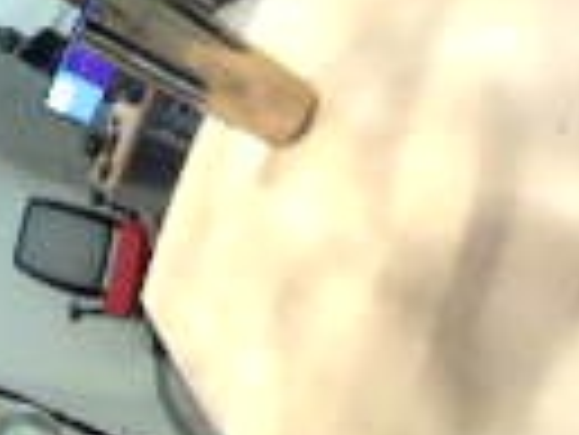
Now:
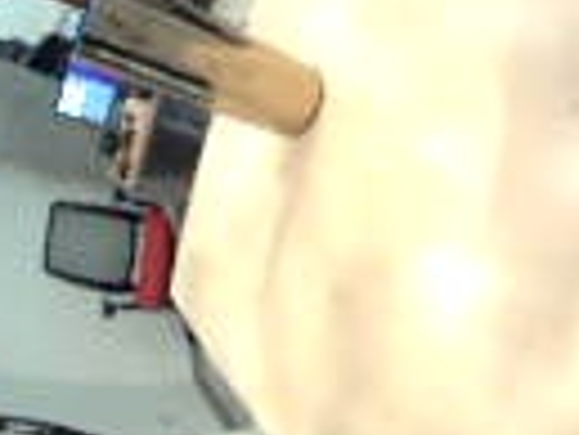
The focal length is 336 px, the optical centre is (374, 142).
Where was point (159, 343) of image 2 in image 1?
[125, 351]
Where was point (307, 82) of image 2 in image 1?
[300, 94]
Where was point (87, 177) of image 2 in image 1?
[68, 176]
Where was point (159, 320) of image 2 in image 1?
[126, 328]
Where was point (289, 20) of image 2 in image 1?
[284, 37]
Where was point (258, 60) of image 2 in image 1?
[254, 66]
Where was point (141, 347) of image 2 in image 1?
[106, 354]
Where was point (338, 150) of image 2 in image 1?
[326, 162]
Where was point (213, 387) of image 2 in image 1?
[176, 400]
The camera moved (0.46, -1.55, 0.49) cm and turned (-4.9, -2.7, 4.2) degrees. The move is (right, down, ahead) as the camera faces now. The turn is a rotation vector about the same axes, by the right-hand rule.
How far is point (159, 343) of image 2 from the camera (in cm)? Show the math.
In image 1: (125, 351)
Lens distortion: too large to triangulate
Estimated depth: about 164.0 cm
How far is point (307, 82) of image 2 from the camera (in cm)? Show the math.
In image 1: (300, 94)
Lens distortion: small
Without the rotation = (300, 94) rotated by (4.9, 2.7, -4.2) degrees = (311, 70)
Disparity in y = 70 - 82 = -12 px
Pixels from centre = 70 - 142 = -72 px
Depth = (focal length * move down - pixels from centre * move ahead) / disparity = (336 * (-1.55) - (-72) * 0.49) / (-12) = (-520.8 - (-35.28)) / (-12) = -485.52 / (-12) = 40.5 cm
